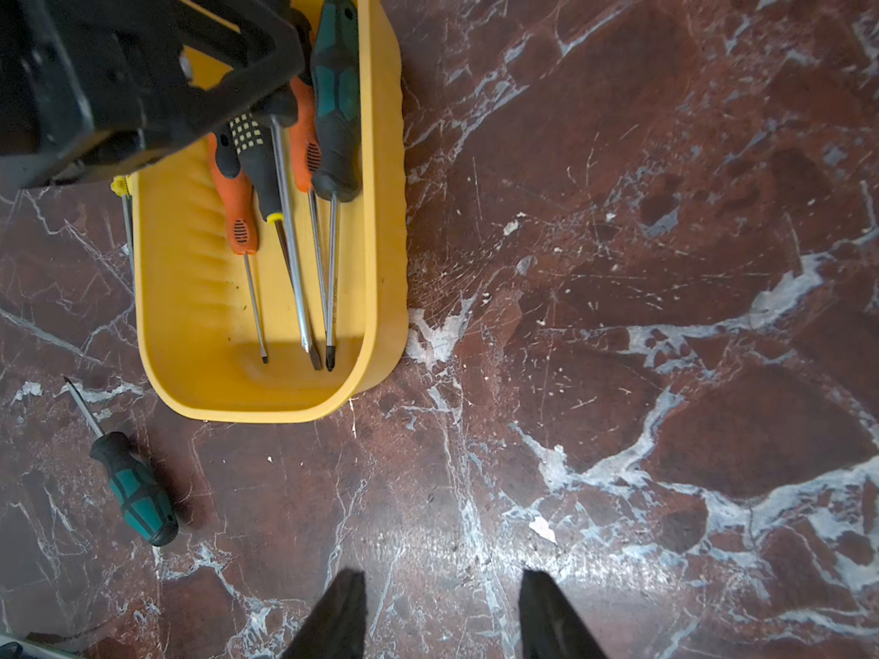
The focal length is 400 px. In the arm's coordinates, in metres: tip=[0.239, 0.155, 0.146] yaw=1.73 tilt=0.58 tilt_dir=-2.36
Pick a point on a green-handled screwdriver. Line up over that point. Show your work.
Green-handled screwdriver: at (147, 509)
Where the gripper would land: (531, 453)
Offset right in the picture ~ -0.283 m
Offset up in the picture ~ -0.059 m
Picture right, in the arm's axes = (cos(yaw), sin(yaw)) = (cos(1.73), sin(1.73)) = (-0.159, 0.987)
Picture up, in the arm's axes = (-sin(yaw), cos(yaw)) = (-0.987, -0.159)
Move = offset right * picture right + offset up * picture up = -0.283 * (-0.159, 0.987) + (-0.059) * (-0.987, -0.159) = (0.103, -0.270) m
Goal = tip + move = (0.239, 0.155) + (0.103, -0.270) = (0.342, -0.115) m
Distance to move = sqrt(0.103**2 + (-0.270)**2) = 0.289 m
Already lined up (within 0.02 m)? 0.289 >= 0.02, so no
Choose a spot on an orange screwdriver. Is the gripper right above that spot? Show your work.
Orange screwdriver: at (234, 186)
Where the gripper would land: (531, 453)
Offset right in the picture ~ -0.196 m
Offset up in the picture ~ 0.158 m
Picture right, in the arm's axes = (cos(yaw), sin(yaw)) = (cos(1.73), sin(1.73)) = (-0.159, 0.987)
Picture up, in the arm's axes = (-sin(yaw), cos(yaw)) = (-0.987, -0.159)
Move = offset right * picture right + offset up * picture up = -0.196 * (-0.159, 0.987) + 0.158 * (-0.987, -0.159) = (-0.125, -0.219) m
Goal = tip + move = (0.239, 0.155) + (-0.125, -0.219) = (0.114, -0.064) m
Distance to move = sqrt((-0.125)**2 + (-0.219)**2) = 0.252 m
Lined up (within 0.02 m)? 0.252 >= 0.02, so no
